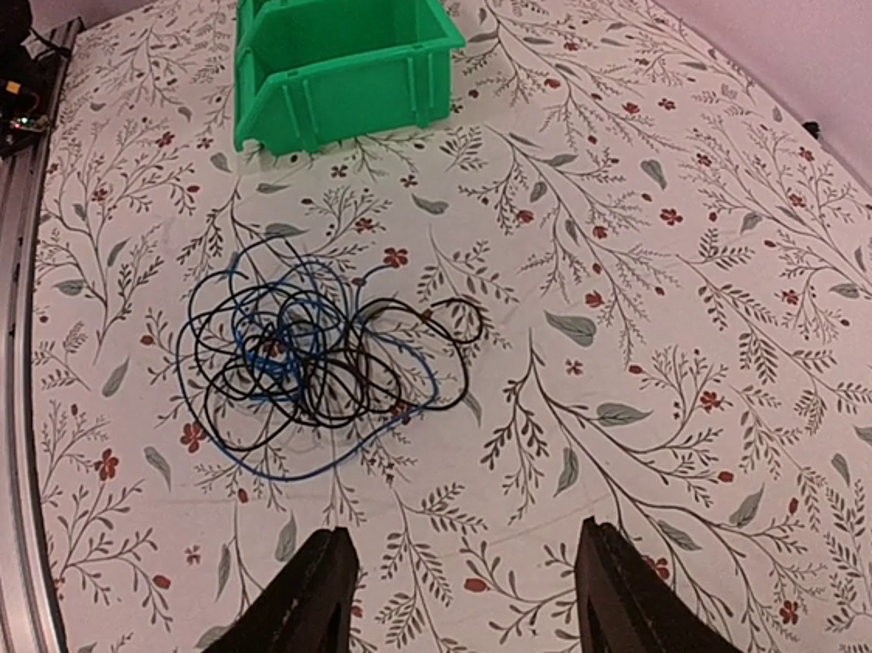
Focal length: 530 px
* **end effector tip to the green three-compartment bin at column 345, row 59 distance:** 33 cm.
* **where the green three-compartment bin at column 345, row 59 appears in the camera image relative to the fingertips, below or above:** Above.
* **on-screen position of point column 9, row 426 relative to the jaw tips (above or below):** Above.
